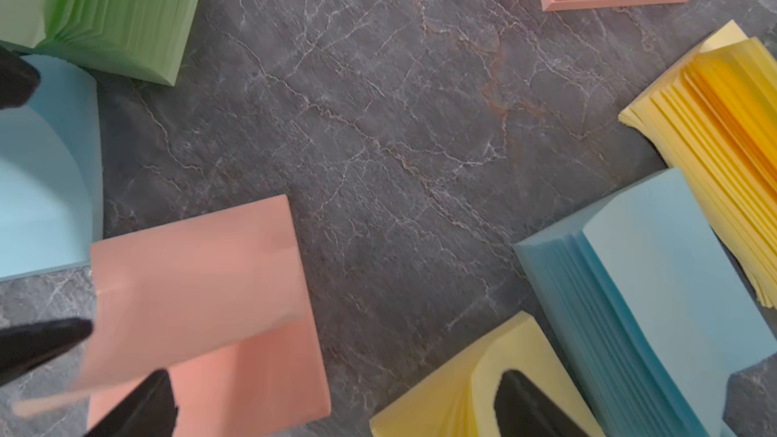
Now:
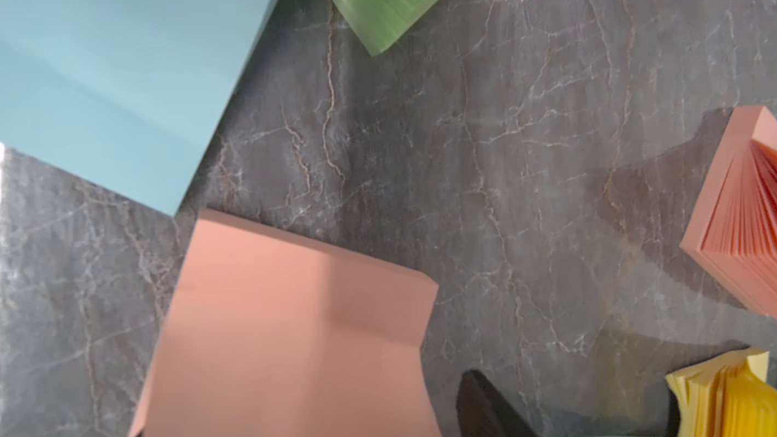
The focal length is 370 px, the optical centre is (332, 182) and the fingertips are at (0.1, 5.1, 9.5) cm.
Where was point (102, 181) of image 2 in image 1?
[46, 268]
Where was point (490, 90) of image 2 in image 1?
[272, 40]
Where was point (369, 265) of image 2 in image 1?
[222, 215]
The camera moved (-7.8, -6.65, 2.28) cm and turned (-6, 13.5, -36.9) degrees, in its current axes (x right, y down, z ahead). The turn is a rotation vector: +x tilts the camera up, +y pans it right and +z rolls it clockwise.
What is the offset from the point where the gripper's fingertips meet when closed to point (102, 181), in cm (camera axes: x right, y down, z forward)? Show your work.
Match in image 1: (46, 268)
Lens distortion: small
Without the rotation = (46, 268) rotated by (6, -13.5, 36.9) degrees = (-106, -24)
Shift in x = -106 - 102 = -208 px
Pixels from centre = -106 - 332 = -438 px
Depth = (focal length * move right - pixels from centre * move ahead) / shift = (370 * (-7.8) - (-438) * 2.28) / (-208) = (-2886 - (-998.64)) / (-208) = -1887.36 / (-208) = 9.1 cm
Right of the camera = (x - centre x) * depth / focal length = (102 - 332) * 9.1 / 370 = -5.7 cm
Down from the camera = (y - centre y) * depth / focal length = (181 - 182) * 9.1 / 370 = 0.0 cm
From the fingertips = (right, down, depth) - fingertips = (-5.7, 0.0, 9.1) - (0.1, 5.1, 9.5) = (-5.8, -5.1, -0.4) cm
Would closing now pinch that exact spot? no
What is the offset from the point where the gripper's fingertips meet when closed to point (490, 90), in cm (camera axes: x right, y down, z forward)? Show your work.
Match in image 1: (272, 40)
Lens distortion: small
Without the rotation = (272, 40) rotated by (6, -13.5, 36.9) degrees = (301, -47)
Shift in x = 301 - 490 = -189 px
Pixels from centre = 301 - 332 = -31 px
Depth = (focal length * move right - pixels from centre * move ahead) / shift = (370 * (-7.8) - (-31) * 2.28) / (-189) = (-2886 - (-70.68)) / (-189) = -2815.32 / (-189) = 14.9 cm
Right of the camera: about 6.3 cm
Down from the camera: about -3.4 cm
From the fingertips = (right, down, depth) - fingertips = (6.3, -3.4, 14.9) - (0.1, 5.1, 9.5) = (6.2, -8.5, 5.4) cm
Would closing now pinch that exact spot? no
